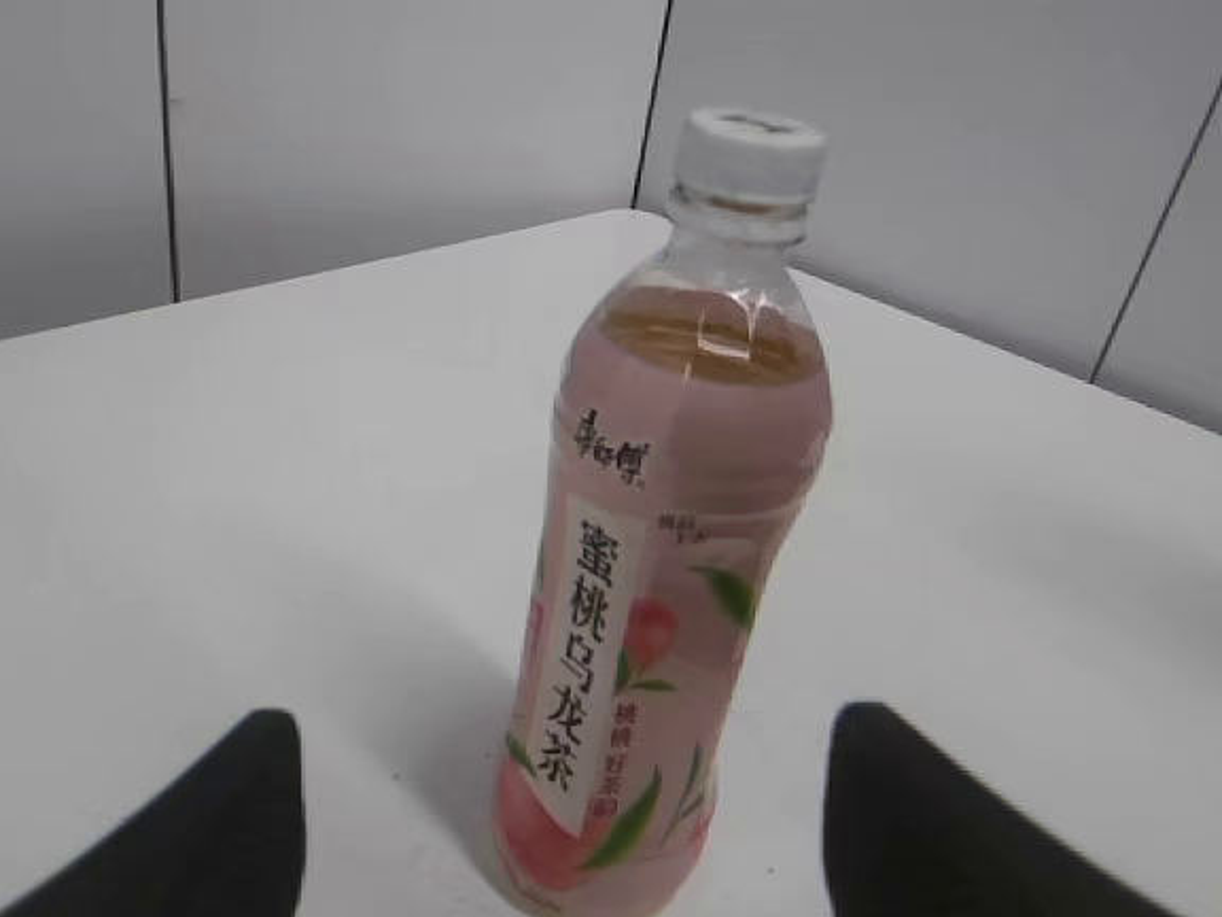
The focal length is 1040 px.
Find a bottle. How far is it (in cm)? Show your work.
Position in the image: (692, 412)
Opposite edges: (549, 487), (777, 549)
Apparent span = √((777 - 549)² + (549 - 487)²) = 236 px
Real span ≈ 5.3 cm
Distance from the camera = focal length · real span / apparent span = 1040 · 5.3 / 236 = 23.4 cm
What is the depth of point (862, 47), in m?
0.740
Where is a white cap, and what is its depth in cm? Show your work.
Position in the image: (747, 158)
Opposite edges: (680, 146), (820, 169)
Apparent span = √((820 - 680)² + (169 - 146)²) = 142 px
Real span ≈ 2.8 cm
Distance from the camera = focal length · real span / apparent span = 1040 · 2.8 / 142 = 20.5 cm
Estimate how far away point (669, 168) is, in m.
0.886
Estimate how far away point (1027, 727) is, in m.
0.369
